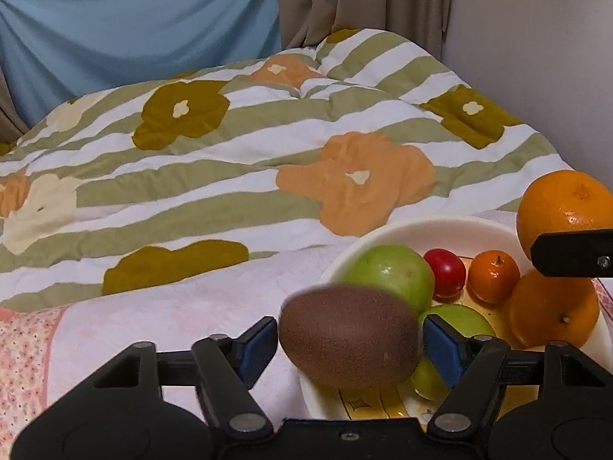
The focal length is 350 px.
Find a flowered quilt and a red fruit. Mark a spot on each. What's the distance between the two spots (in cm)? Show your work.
Flowered quilt: pixel (156, 182), depth ≈ 58.1 cm
Red fruit: pixel (448, 268), depth ≈ 21.7 cm
Gap in the image plane ≈ 45.3 cm
Depth gap = 58.1 - 21.7 = 36.4 cm
Straight-line distance = √(gap in the image plane² + depth gap²) = √(45.3² + 36.4²) = 58.1 cm
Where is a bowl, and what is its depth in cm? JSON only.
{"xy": [463, 234], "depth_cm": 24.6}
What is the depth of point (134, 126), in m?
0.692
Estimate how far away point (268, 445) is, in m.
0.056
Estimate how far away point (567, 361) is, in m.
0.078
